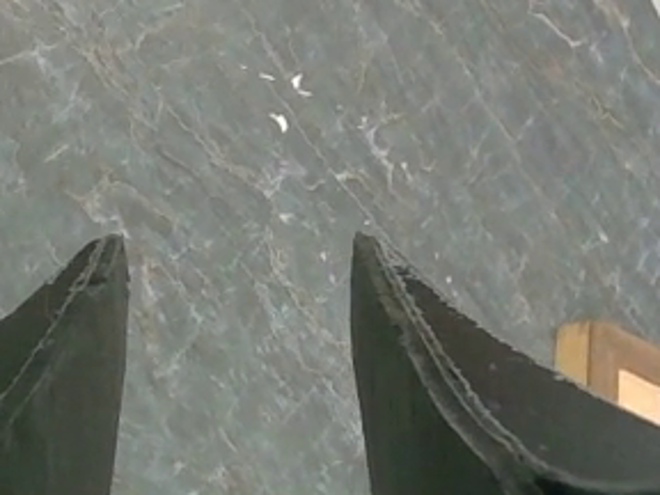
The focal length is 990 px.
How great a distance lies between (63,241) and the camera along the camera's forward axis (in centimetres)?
38.0

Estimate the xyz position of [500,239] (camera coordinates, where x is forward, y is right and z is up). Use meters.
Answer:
(0.535, 0.089, 0.006)

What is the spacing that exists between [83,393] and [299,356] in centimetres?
33.5

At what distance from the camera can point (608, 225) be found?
595mm

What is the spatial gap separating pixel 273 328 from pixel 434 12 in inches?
8.47

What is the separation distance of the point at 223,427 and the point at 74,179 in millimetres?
116

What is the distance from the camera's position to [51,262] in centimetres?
37.6

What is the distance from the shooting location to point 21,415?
0.08m

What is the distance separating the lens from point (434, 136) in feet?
1.71

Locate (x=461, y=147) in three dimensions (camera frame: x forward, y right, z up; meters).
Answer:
(0.532, 0.069, 0.054)

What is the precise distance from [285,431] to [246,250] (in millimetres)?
78

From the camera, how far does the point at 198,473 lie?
39.6 centimetres

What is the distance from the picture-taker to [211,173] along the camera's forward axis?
430 mm

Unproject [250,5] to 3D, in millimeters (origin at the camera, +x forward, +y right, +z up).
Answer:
(463, -38, 116)

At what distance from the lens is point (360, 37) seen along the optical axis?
0.51 m

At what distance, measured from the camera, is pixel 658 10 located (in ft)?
2.25
